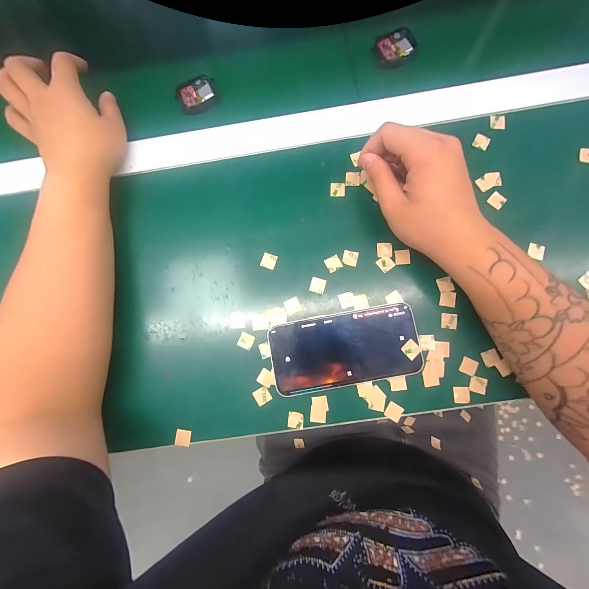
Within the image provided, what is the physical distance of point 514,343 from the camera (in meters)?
0.225

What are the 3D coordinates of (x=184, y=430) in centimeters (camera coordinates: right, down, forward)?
(-11.1, 13.9, 27.1)

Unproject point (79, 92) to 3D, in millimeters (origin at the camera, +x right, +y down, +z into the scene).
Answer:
(-219, -206, 272)

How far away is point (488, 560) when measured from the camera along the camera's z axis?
0.610ft

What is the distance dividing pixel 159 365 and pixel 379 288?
243 millimetres

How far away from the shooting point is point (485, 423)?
0.455m

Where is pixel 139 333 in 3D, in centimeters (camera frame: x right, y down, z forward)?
(-16.2, 4.1, 27.9)

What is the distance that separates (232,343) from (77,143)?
24.6 centimetres

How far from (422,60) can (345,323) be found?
102.6 cm

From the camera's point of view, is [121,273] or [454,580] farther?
[121,273]

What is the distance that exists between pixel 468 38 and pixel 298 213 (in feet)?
3.002

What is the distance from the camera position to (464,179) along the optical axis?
0.222 metres

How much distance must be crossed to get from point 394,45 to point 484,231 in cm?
25.7

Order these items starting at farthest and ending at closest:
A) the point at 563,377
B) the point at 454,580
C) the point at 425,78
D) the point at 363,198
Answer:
the point at 425,78, the point at 363,198, the point at 563,377, the point at 454,580

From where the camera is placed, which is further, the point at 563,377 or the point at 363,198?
the point at 363,198

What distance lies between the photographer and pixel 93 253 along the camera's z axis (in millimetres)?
264

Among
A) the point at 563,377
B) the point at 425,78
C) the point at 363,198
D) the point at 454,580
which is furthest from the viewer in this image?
the point at 425,78

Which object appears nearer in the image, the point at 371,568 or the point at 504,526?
the point at 371,568

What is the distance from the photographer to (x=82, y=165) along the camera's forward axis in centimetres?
26.0

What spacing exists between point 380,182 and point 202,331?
8.92 inches

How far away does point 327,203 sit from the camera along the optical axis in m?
0.290

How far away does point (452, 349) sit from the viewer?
26.8 cm

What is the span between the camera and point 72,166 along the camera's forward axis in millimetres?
257
